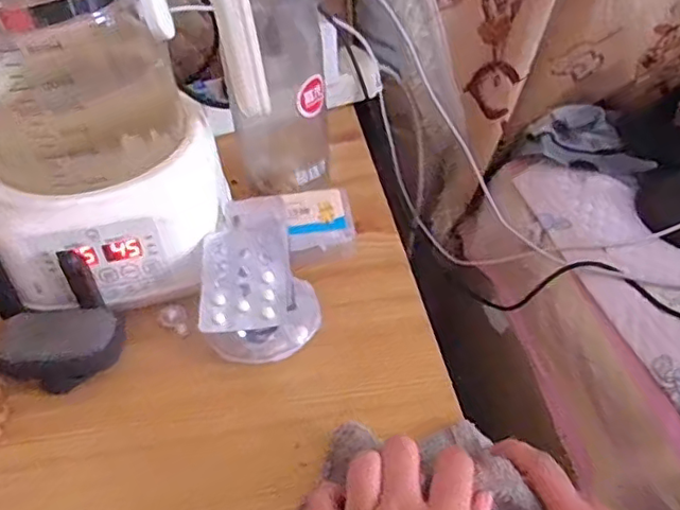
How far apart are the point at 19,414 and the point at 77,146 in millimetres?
174

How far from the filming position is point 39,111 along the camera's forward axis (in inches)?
13.87

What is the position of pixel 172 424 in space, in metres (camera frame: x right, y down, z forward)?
(-0.107, 0.108, 0.376)

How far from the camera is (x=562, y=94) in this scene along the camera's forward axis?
673 mm

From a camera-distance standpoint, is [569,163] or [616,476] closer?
[616,476]

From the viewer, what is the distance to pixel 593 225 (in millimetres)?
613

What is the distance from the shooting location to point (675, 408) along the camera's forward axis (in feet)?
1.541

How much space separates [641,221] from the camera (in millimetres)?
618

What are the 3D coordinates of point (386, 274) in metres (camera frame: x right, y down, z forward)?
(0.033, 0.016, 0.461)

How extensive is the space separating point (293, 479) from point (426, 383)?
0.104 meters

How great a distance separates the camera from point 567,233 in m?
0.618

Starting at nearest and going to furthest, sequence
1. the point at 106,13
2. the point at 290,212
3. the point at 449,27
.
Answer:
the point at 106,13, the point at 290,212, the point at 449,27

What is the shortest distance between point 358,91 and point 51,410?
427 mm

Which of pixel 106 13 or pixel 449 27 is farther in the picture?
pixel 449 27

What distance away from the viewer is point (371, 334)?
41.4 centimetres

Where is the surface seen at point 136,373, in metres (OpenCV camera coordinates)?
(-0.138, 0.081, 0.401)

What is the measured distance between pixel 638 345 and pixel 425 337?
216mm

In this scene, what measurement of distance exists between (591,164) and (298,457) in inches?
18.54

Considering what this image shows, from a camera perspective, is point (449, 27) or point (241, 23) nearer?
point (241, 23)

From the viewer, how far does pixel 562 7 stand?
2.036 feet

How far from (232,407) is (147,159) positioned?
6.74 inches

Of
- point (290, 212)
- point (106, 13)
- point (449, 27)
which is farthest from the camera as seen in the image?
point (449, 27)

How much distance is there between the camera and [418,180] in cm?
74.7
